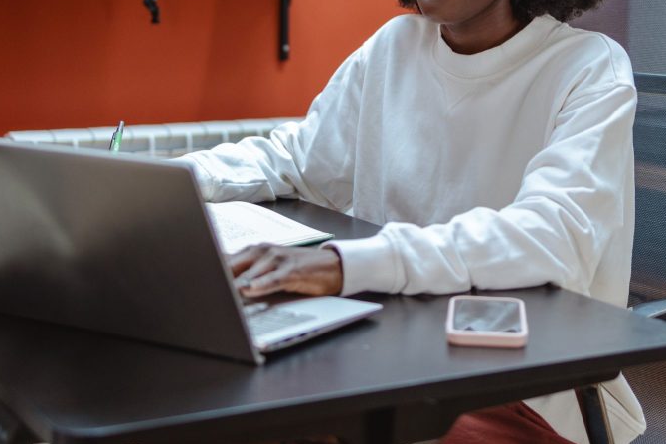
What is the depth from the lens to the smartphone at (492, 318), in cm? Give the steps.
Edges: (445, 320), (527, 323)
True size across the line of sight ~ 7.3 cm
Apparent size = sqrt((527 - 445)**2 + (323 - 320)**2) = 82 px
Focal length ~ 1320 px
Depth = focal length * true size / apparent size = 1320 * 7.3 / 82 = 117.5 cm
